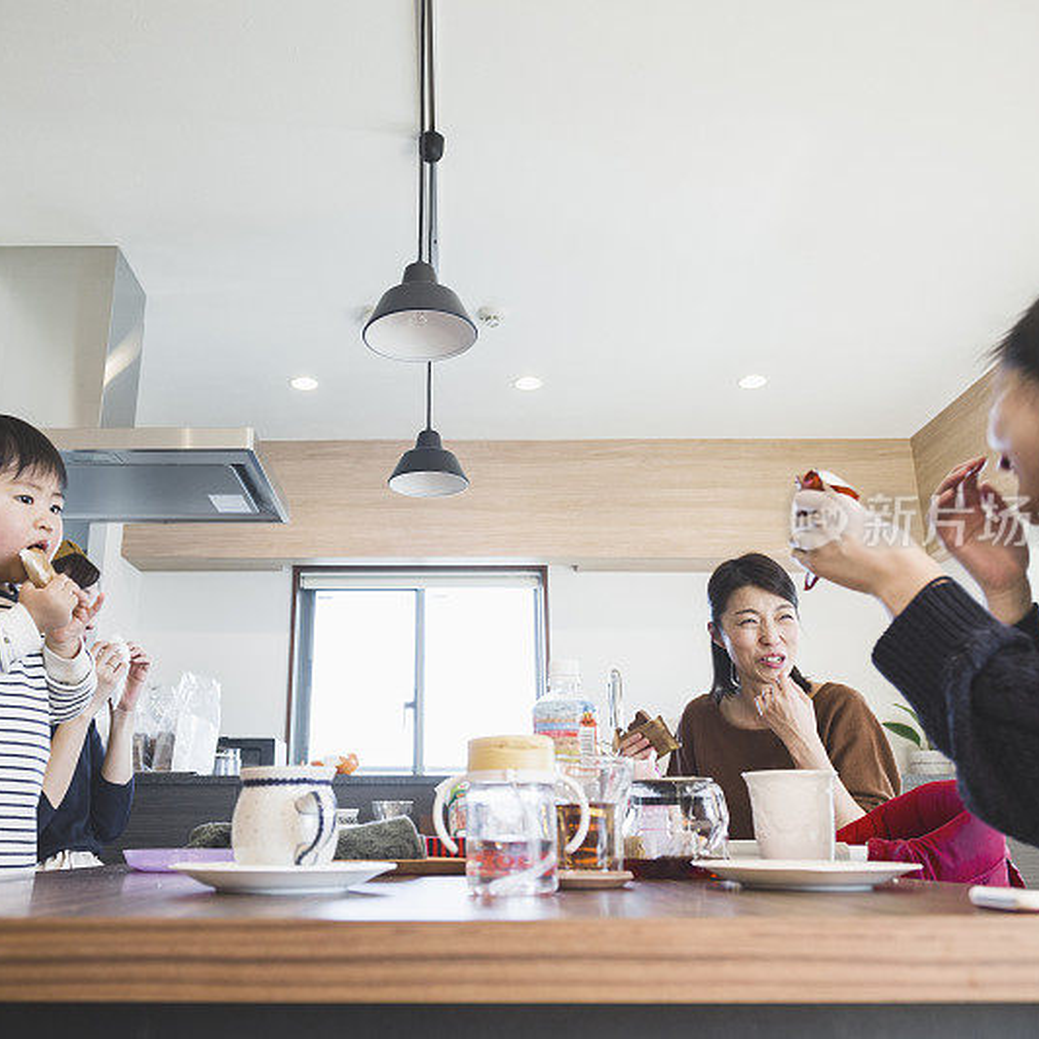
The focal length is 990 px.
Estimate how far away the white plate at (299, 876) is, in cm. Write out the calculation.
Edge pixels: (174, 869), (394, 869)
Actual size ≈ 15.5 cm
Size in pixels = 394 − 174 = 220 px
Distance from the camera = focal length × actual size / size in pixels = 990 × 15.5 / 220 = 69.8 cm
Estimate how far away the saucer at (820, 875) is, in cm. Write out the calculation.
Edge pixels: (694, 866), (919, 869)
Actual size ≈ 17.5 cm
Size in pixels = √((919 − 694)² + (869 − 866)²) = 225 px
Distance from the camera = focal length × actual size / size in pixels = 990 × 17.5 / 225 = 77.0 cm
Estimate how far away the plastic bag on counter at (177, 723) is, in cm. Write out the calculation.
Edge pixels: (189, 671), (189, 774)
Actual size ≈ 34.2 cm
Size in pixels = 774 − 671 = 103 px
Distance from the camera = focal length × actual size / size in pixels = 990 × 34.2 / 103 = 328.7 cm
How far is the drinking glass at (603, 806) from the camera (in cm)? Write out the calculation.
Edge pixels: (596, 755), (594, 870)
Actual size ≈ 10.7 cm
Size in pixels = √((596 − 594)² + (870 − 755)²) = 115 px
Distance from the camera = focal length × actual size / size in pixels = 990 × 10.7 / 115 = 92.1 cm
